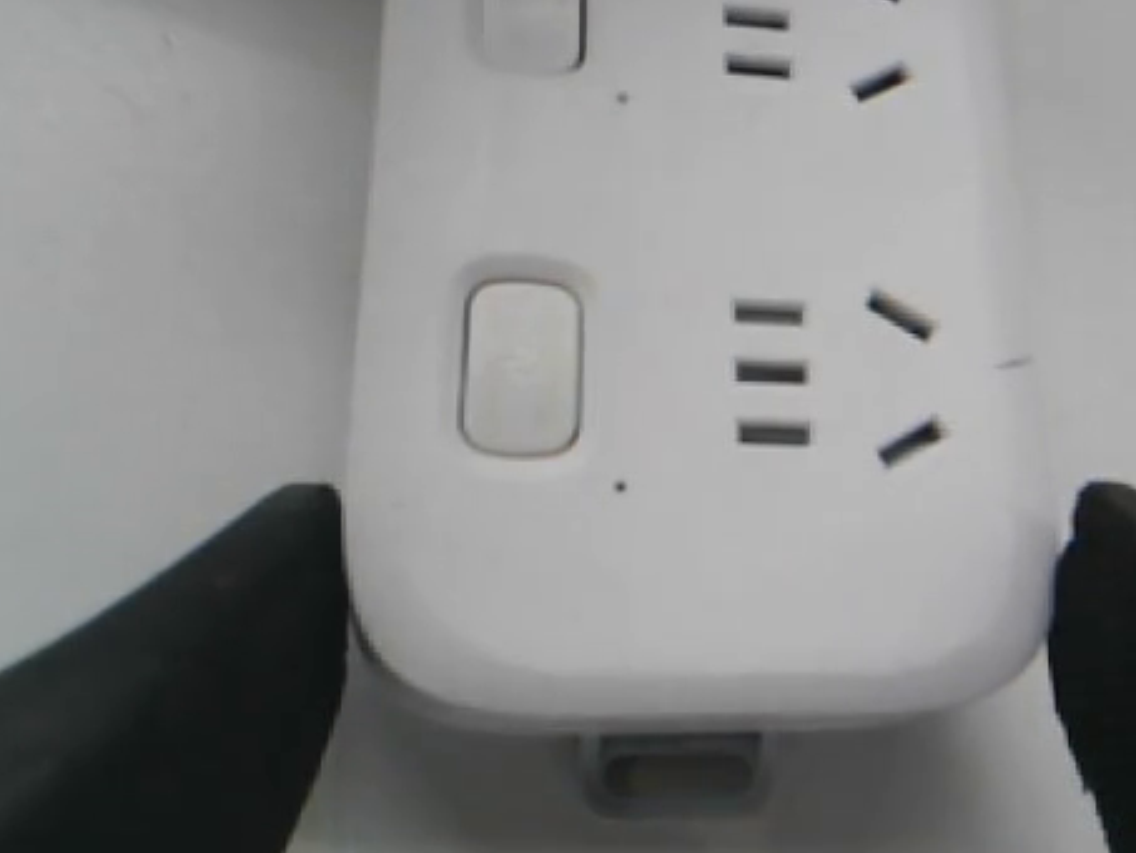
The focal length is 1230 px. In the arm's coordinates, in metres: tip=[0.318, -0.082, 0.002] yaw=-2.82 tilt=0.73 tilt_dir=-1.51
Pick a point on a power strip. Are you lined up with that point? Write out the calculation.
Power strip: pixel (703, 580)
Spot straight below the gripper: (714, 624)
Gap right in the image ≈ -0.005 m
Gap up in the image ≈ 0.002 m
Image right, in the arm's axes = (cos(yaw), sin(yaw)) = (cos(-2.82), sin(-2.82)) = (-0.949, -0.316)
Image up, in the arm's axes = (-sin(yaw), cos(yaw)) = (0.316, -0.949)
Move = gap right × image right + gap up × image up = -0.005 × (-0.949, -0.316) + 0.002 × (0.316, -0.949) = (0.005, 0.000) m
Target = tip + move = (0.318, -0.082) + (0.005, 0.000) = (0.323, -0.082) m
Distance to move = √(0.005² + 0.000²) = 0.005 m
Lined up (within 0.02 m)? 0.005 < 0.02, so yes
